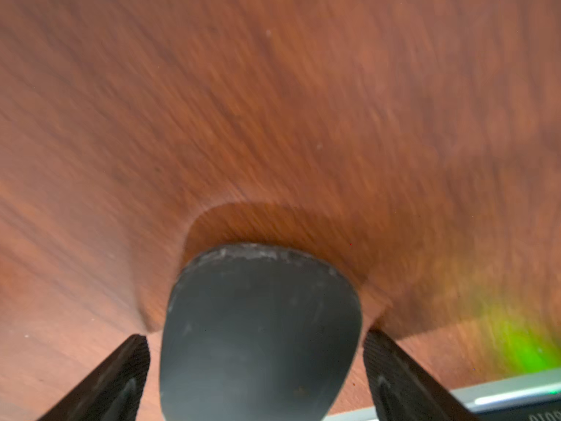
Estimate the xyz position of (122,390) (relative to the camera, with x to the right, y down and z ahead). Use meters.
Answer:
(-0.046, 0.049, 0.068)

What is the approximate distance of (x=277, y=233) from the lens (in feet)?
0.235

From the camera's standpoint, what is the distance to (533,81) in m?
0.055

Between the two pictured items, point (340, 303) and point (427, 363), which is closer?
point (340, 303)

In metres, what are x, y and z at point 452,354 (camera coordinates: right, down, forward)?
(0.068, 0.054, 0.106)

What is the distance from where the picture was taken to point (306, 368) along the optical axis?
8.3 centimetres

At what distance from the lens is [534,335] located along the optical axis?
0.100 meters

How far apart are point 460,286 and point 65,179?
12.2cm

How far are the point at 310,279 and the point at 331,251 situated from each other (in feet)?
0.034

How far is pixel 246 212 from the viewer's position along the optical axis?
0.068 metres

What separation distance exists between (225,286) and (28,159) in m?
0.060

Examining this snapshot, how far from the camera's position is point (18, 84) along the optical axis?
49 millimetres

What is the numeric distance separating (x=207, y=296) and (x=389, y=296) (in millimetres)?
61

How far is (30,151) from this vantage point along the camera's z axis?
0.056 metres

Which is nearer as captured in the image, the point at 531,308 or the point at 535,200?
the point at 535,200

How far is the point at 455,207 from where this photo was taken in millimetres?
70

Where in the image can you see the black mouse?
[261, 335]

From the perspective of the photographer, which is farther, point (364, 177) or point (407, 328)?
point (407, 328)
